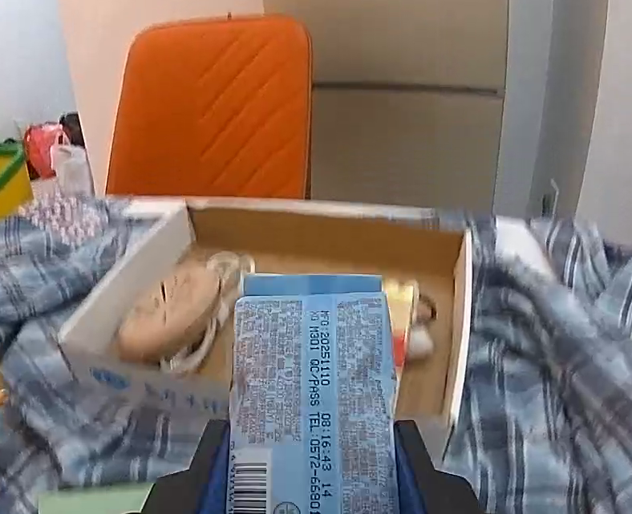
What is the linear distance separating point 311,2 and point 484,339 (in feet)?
2.858

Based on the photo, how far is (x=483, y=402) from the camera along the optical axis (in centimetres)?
26.5

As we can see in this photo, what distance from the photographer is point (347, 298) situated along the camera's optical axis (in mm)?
126

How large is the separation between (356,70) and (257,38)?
42.8 cm

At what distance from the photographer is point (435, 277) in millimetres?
376

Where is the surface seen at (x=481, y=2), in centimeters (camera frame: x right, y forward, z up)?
(33.8, 88.2, 53.2)

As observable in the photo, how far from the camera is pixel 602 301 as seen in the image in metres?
0.334

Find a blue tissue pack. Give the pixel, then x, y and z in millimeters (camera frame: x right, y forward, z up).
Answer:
(316,431), at (0, 105, -39)

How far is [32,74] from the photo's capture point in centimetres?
278.8

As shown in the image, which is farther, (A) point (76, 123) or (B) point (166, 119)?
(A) point (76, 123)

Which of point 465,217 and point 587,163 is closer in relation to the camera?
point 465,217

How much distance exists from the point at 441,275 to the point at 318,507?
0.301 meters

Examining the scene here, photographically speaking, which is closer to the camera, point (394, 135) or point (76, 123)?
point (394, 135)

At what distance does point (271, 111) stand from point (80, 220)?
296mm

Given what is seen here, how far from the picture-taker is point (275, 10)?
3.165 feet

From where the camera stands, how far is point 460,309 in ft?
0.990

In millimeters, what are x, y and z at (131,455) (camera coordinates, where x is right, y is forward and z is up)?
(-105, 248, -110)

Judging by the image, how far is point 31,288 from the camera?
14.30 inches
